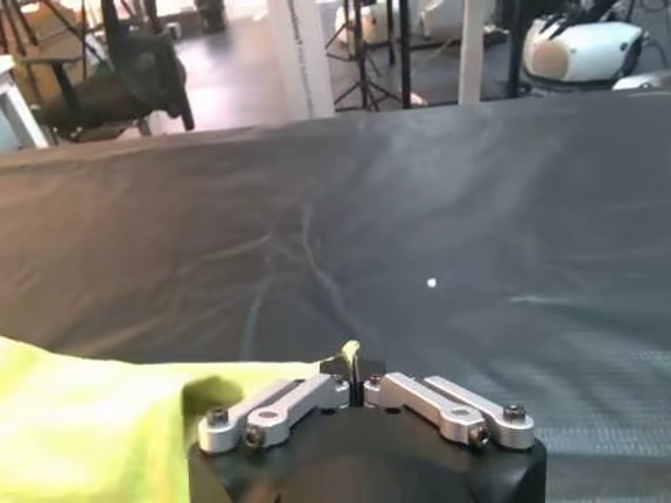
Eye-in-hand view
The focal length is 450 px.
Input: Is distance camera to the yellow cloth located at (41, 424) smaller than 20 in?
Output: Yes
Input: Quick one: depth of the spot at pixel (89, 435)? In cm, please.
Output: Roughly 22.2 cm
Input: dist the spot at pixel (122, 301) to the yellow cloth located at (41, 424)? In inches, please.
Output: Roughly 4.1 in
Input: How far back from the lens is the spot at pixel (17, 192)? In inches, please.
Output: Roughly 18.0 in
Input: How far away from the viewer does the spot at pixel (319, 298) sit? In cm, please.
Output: Roughly 28.3 cm
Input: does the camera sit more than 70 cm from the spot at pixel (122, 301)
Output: No
